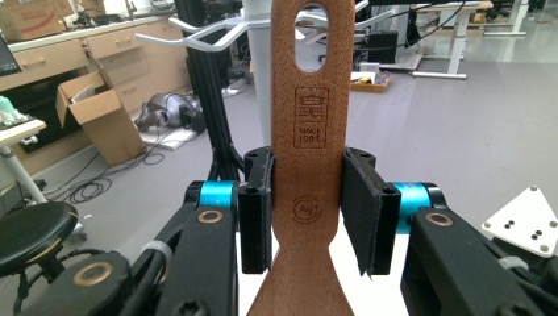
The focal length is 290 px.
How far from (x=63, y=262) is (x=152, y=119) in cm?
134.9

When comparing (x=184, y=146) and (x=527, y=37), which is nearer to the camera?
(x=184, y=146)

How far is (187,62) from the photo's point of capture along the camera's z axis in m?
3.07

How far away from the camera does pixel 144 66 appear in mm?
2687

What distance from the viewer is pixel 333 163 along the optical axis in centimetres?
9.8

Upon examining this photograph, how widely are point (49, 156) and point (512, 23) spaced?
5787mm

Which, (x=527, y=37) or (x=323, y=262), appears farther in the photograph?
(x=527, y=37)

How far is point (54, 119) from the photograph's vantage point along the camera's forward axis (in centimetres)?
216.1

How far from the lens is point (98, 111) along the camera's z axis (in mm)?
1784

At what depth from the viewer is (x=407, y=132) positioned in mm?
1990

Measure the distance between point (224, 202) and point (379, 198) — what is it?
4.3 centimetres

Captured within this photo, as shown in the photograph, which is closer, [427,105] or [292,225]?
[292,225]

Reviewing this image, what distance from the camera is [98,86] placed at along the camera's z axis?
2.11 m

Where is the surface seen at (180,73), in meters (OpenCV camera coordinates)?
(-1.064, -0.920, 3.086)

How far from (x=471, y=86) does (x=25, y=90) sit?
3575 mm

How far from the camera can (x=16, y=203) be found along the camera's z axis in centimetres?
162.7

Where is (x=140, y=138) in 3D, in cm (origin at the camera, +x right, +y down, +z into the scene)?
(-102.1, -14.1, 209.1)

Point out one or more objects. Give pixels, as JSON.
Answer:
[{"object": "white hook", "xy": [217, 34]}]
